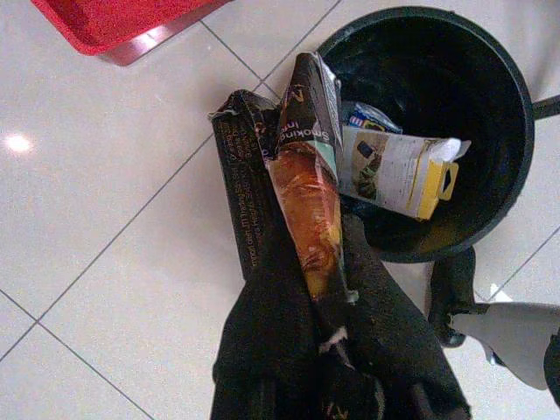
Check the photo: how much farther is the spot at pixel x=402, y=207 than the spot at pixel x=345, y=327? 404 mm
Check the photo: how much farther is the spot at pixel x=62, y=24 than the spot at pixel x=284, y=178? 397 mm
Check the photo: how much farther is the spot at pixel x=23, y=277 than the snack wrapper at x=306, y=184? 524 mm
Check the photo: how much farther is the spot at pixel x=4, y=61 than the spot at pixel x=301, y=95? 472 mm
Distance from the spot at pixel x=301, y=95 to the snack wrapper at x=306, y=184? 32 mm
